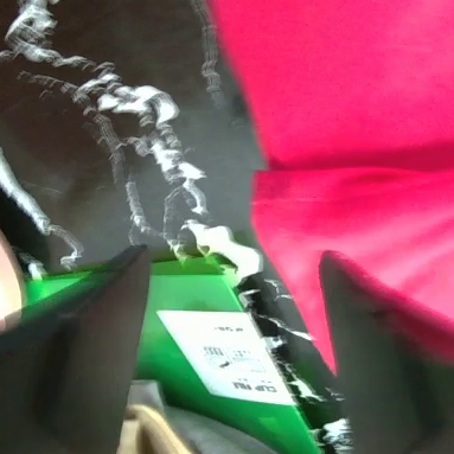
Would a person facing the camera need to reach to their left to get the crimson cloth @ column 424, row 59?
yes

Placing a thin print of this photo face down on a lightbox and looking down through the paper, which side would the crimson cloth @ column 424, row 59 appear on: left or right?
left

